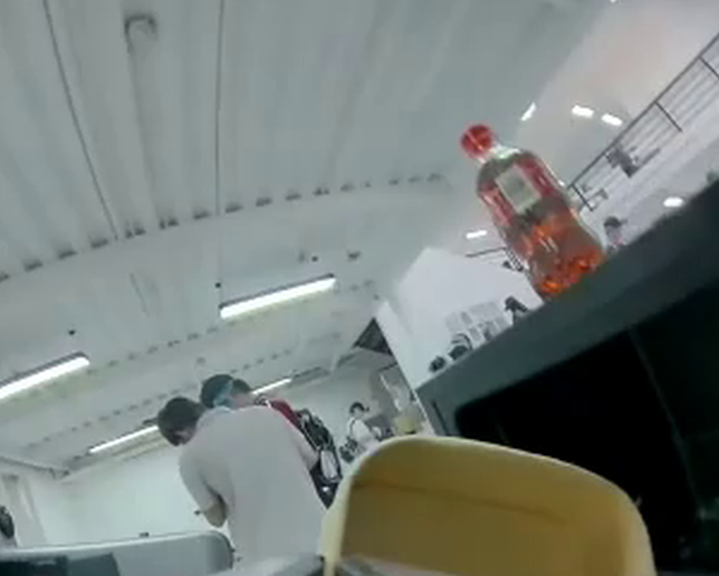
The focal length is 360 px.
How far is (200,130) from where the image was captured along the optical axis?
6.429ft

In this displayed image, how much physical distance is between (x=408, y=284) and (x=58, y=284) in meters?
3.712

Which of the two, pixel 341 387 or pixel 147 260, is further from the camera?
pixel 341 387

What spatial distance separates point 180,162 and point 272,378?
131.64 inches

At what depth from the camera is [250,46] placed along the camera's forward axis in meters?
1.707

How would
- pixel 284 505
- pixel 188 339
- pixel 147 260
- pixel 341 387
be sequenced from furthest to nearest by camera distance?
pixel 341 387 > pixel 188 339 > pixel 147 260 > pixel 284 505

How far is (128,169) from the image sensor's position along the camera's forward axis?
187.9 cm

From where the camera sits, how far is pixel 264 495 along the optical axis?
1018mm

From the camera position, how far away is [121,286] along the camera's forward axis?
2.578 metres

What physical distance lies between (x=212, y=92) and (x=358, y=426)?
12.843 ft

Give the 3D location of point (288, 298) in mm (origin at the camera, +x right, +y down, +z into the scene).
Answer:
(-668, 92, 3418)

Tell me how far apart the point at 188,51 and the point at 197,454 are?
1798 mm

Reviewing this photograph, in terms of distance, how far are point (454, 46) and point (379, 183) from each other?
1272mm

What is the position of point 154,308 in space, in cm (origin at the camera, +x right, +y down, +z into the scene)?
(-188.3, 12.6, 306.0)

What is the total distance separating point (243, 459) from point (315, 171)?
2.207 meters

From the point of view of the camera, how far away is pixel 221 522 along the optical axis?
1.024 m

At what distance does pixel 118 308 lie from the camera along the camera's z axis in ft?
9.084

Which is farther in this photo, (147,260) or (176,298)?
(176,298)

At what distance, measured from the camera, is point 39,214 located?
1.710 metres

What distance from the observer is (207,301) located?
343.8 cm

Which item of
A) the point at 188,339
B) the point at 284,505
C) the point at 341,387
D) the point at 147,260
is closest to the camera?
the point at 284,505

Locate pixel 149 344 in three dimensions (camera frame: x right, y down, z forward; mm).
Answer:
(-2262, 533, 3509)
